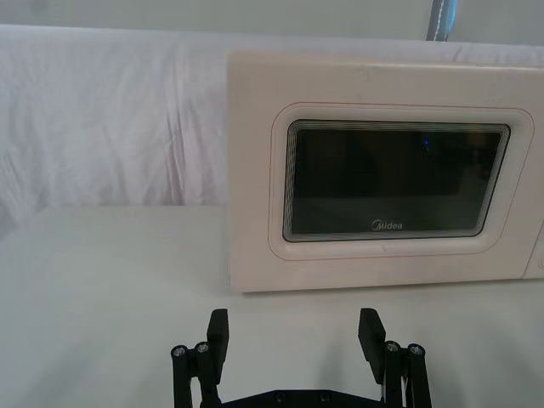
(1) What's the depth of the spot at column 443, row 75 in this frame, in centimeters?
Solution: 30.0cm
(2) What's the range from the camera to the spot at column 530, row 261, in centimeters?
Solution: 40.6cm
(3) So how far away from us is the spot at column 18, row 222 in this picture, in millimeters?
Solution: 677mm
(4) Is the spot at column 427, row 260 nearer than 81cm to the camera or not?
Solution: yes
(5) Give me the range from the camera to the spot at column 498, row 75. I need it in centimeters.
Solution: 30.8cm
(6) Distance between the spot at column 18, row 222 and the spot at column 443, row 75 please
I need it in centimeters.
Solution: 78.5cm
